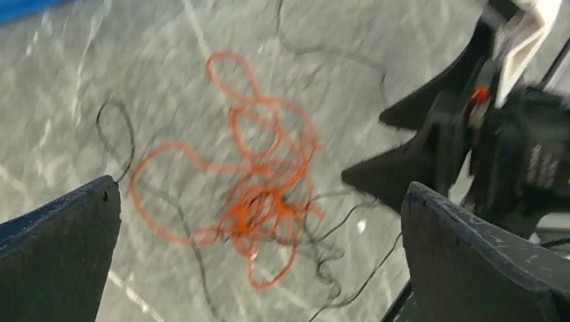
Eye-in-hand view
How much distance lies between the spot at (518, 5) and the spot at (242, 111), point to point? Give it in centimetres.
~23.1 centimeters

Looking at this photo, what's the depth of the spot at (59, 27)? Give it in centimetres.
~35.2 centimeters

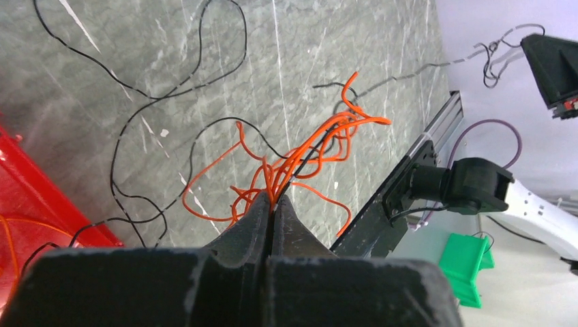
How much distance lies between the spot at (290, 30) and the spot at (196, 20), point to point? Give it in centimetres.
~11.4 centimeters

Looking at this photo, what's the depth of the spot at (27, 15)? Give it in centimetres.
~19.1 centimeters

